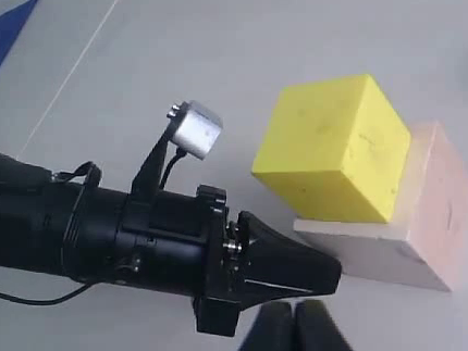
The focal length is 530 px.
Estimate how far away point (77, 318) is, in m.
0.557
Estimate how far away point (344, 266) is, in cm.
38.5
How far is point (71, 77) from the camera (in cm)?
86.5
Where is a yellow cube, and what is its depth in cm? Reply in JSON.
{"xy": [335, 147], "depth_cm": 27.9}
